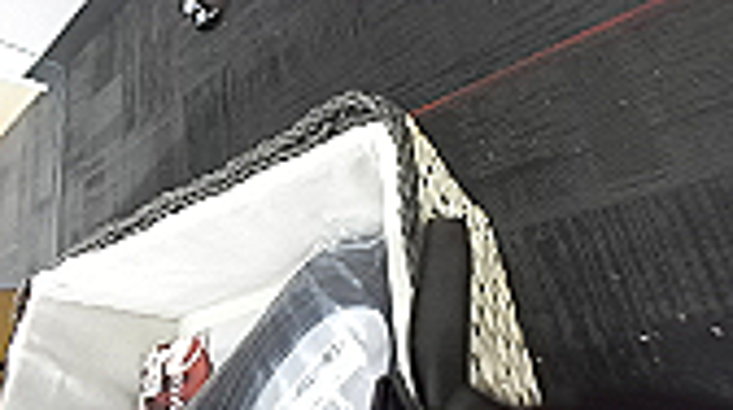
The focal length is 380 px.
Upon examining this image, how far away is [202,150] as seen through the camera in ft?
3.363

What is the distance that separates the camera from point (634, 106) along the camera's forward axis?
502 millimetres

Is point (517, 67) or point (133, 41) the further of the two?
point (133, 41)

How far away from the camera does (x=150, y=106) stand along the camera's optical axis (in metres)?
1.214

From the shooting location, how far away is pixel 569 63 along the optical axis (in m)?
0.553

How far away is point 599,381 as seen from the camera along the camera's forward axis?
483 millimetres

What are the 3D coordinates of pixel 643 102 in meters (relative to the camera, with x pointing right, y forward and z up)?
(0.378, 0.497, 0.139)

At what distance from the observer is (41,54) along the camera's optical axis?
1.586m

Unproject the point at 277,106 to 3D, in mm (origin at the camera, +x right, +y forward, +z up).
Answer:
(-184, 887, 237)

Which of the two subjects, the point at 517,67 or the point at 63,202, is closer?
the point at 517,67

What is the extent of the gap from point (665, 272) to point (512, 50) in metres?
0.380

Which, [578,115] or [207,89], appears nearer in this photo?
[578,115]

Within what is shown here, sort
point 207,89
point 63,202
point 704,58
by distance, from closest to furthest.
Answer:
point 704,58, point 207,89, point 63,202

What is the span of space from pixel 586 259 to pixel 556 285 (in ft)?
0.173

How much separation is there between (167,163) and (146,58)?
1.440 feet

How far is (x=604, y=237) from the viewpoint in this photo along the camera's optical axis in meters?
0.501

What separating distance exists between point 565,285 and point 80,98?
183.7 centimetres

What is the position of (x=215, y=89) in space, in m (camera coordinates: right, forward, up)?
(-0.379, 1.029, 0.322)

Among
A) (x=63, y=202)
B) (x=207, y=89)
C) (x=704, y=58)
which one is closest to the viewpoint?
(x=704, y=58)

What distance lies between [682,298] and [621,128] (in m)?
0.224

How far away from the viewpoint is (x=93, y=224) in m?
1.324

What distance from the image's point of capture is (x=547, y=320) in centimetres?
52.4

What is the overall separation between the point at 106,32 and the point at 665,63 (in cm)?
177.9
